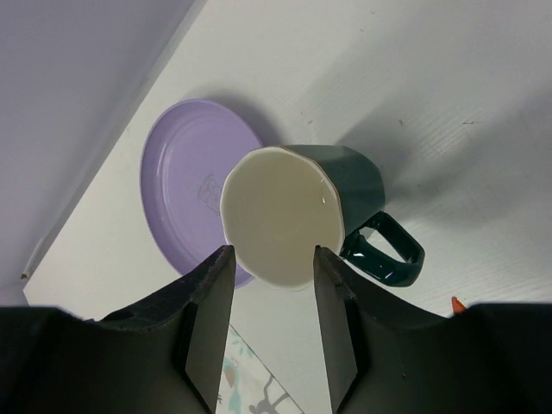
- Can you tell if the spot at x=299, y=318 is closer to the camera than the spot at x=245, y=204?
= nope
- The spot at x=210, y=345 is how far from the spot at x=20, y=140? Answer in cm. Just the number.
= 45.3
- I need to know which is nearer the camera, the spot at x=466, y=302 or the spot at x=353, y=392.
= spot at x=353, y=392
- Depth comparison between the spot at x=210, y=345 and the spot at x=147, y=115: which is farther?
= spot at x=147, y=115
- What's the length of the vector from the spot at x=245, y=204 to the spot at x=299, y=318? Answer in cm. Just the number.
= 18.5
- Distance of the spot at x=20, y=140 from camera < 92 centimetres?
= yep
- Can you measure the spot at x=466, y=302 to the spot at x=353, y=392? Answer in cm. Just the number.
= 21.8
